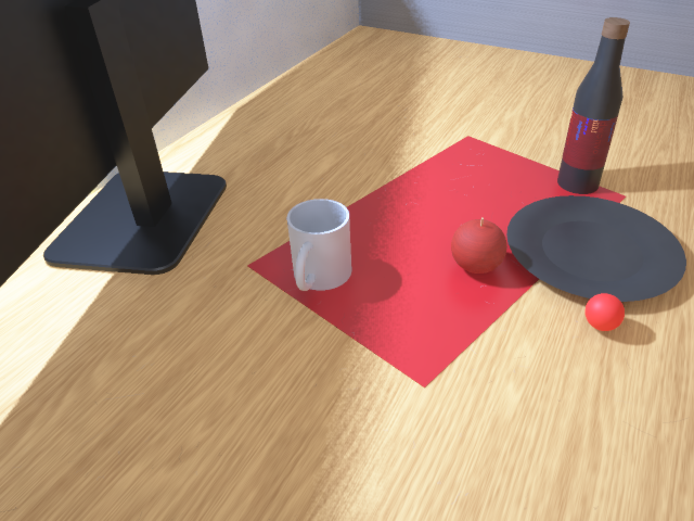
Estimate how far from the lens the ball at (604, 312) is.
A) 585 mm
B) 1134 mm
A

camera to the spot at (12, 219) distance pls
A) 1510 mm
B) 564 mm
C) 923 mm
B

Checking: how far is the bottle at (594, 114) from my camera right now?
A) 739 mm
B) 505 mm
A

